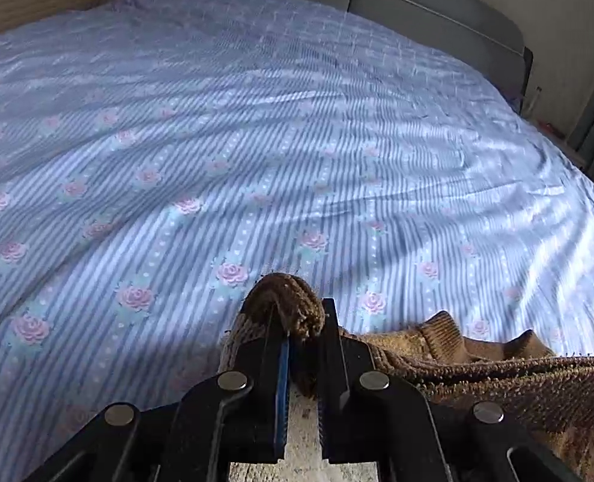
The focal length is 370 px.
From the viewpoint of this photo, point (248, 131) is 40.5 centimeters away.
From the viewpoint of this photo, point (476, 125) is 81.8 centimeters away.
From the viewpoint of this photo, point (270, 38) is 85.8 centimeters away.
